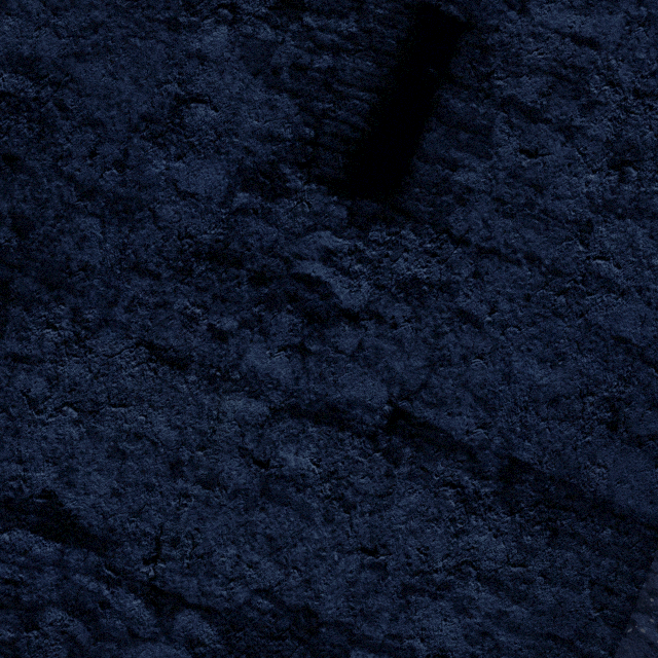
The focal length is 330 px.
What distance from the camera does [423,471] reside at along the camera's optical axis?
137 cm

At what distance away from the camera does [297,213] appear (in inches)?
54.0

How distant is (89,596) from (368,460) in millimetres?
1308

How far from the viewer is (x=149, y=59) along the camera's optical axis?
137 cm

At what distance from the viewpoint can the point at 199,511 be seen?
1.38 meters

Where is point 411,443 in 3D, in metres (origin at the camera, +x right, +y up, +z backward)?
(0.34, -0.48, -1.37)

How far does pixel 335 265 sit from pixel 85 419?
1.23 meters

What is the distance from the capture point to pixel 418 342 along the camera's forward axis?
137 centimetres

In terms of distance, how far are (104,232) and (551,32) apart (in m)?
2.03

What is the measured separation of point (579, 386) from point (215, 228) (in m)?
1.65

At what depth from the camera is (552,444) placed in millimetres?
1365

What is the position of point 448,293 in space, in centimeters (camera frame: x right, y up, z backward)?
(50, 15, -137)

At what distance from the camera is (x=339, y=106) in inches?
53.8

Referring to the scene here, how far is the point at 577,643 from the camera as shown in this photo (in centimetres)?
137

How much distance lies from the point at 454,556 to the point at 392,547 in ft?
0.86

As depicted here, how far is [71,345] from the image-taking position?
1.38 meters

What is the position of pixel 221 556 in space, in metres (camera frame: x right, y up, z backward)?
(-0.45, -0.96, -1.38)

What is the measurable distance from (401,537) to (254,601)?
0.67 meters
